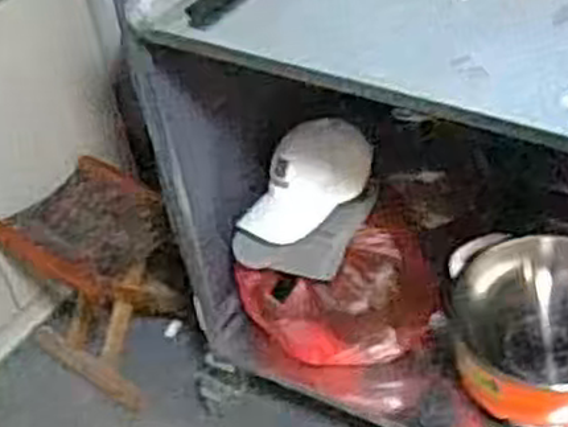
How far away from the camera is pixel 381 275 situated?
1.654 meters

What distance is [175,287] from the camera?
2.098 metres

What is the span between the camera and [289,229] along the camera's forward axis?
166.7cm

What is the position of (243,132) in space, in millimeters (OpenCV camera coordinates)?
(-68, -139, 1694)

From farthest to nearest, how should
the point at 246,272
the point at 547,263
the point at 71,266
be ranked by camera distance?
1. the point at 71,266
2. the point at 246,272
3. the point at 547,263

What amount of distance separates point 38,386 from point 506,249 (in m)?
0.995

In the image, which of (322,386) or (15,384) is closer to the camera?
(322,386)

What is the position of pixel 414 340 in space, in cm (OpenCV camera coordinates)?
(22.9, 22.3, 170.3)

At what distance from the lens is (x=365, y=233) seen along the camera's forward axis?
5.378 feet

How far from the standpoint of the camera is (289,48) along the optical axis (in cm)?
144.2

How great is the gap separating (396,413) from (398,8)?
0.700 meters

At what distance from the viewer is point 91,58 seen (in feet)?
7.179

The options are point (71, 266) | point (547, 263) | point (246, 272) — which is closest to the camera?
point (547, 263)

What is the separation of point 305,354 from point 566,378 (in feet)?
1.463

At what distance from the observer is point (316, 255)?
64.41 inches

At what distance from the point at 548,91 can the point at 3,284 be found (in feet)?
4.383

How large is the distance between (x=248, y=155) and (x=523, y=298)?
0.531m

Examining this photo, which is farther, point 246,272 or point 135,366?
point 135,366

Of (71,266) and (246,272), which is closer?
(246,272)

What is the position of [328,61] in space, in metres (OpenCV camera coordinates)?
(0.069, -0.232, 1.484)

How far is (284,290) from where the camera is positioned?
1.688 m

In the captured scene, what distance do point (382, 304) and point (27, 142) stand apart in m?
0.858

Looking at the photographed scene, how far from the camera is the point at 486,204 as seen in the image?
1812mm
